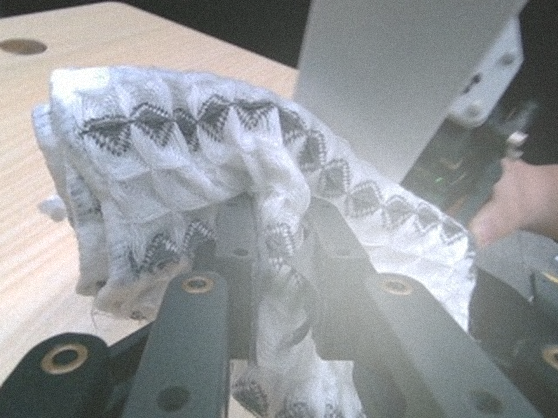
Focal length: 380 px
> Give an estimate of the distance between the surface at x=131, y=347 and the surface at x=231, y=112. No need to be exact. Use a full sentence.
distance from the surface at x=131, y=347 to the surface at x=231, y=112 is roughly 6 cm
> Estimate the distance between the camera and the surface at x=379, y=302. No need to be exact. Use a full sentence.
The z-distance from the camera to the surface at x=379, y=302 is 7 cm.
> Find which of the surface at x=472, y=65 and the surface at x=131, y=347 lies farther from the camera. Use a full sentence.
Measured from the camera, the farther of the surface at x=472, y=65 and the surface at x=131, y=347 is the surface at x=472, y=65.
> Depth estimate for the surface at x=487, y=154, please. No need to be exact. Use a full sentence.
The camera is separated from the surface at x=487, y=154 by 21 cm.
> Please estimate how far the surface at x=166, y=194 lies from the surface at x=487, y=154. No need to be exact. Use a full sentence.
Between the surface at x=166, y=194 and the surface at x=487, y=154, the distance is 19 cm.
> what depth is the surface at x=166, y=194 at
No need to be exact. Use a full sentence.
From the lens, the surface at x=166, y=194 is about 9 cm away.
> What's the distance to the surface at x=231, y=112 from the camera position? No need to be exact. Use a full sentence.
From where the picture was taken, the surface at x=231, y=112 is about 9 cm away.
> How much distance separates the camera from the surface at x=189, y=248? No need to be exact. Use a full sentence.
By my estimate, the surface at x=189, y=248 is 10 cm from the camera.
